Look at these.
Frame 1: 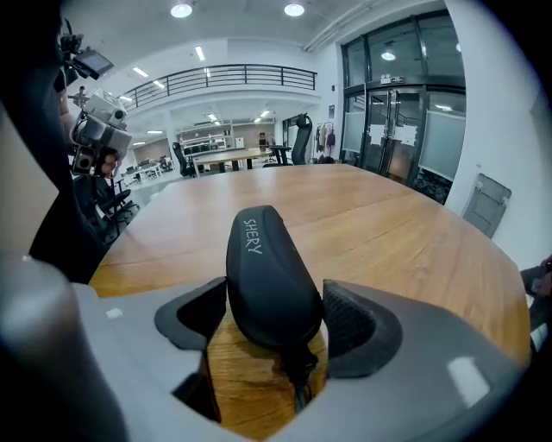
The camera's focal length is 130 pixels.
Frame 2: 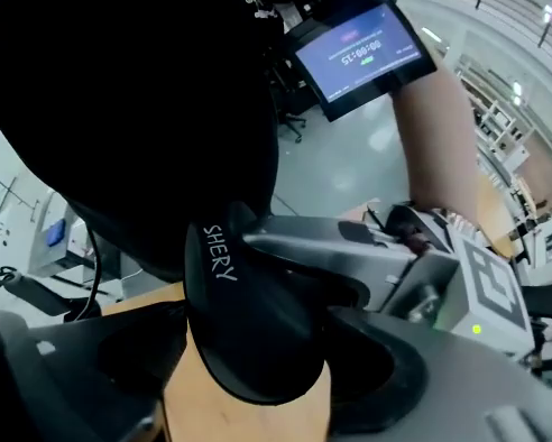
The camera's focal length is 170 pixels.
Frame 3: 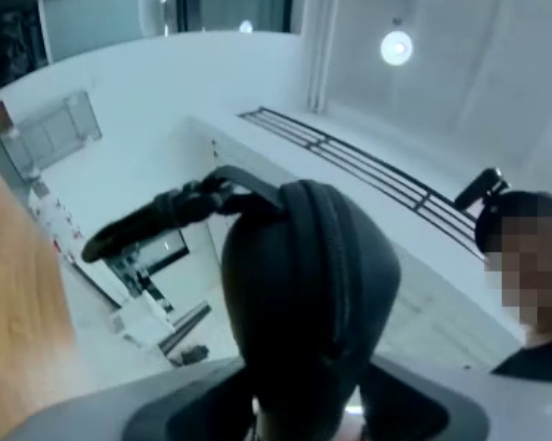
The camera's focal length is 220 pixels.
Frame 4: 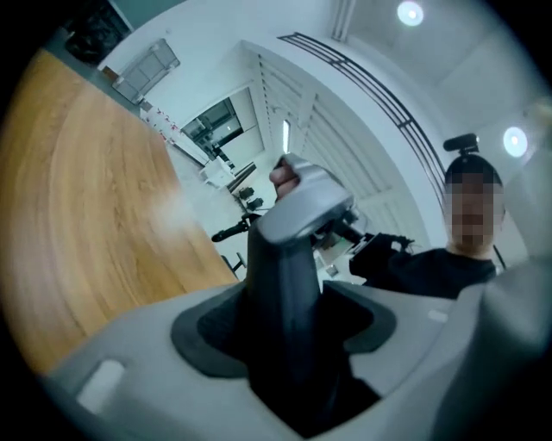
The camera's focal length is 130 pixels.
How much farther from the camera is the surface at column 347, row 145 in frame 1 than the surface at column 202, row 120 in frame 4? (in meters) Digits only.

0.81

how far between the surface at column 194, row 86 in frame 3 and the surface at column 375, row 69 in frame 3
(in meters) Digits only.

2.99

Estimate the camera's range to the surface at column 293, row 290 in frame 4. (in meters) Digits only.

0.08

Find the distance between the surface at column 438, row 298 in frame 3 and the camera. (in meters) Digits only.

1.37

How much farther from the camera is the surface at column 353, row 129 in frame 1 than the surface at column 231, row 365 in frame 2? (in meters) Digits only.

2.98

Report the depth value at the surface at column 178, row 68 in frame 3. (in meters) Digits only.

2.49

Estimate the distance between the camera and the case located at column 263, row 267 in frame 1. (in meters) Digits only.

0.10

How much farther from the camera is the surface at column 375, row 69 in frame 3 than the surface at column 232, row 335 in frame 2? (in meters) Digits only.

3.28

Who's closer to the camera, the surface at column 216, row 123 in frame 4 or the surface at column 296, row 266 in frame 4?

surface at column 296, row 266 in frame 4

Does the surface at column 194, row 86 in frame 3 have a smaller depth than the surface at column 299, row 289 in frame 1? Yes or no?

no

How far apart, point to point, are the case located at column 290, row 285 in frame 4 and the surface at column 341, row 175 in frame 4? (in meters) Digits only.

2.63

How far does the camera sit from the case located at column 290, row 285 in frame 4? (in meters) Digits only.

0.08

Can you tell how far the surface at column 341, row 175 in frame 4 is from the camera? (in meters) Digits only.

2.28

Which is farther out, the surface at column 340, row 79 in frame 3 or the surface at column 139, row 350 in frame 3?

surface at column 340, row 79 in frame 3

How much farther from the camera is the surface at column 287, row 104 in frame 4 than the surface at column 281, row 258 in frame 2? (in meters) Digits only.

2.11

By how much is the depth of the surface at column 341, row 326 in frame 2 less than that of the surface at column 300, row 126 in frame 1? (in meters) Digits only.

1.32

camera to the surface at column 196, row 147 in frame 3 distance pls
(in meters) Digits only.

3.24

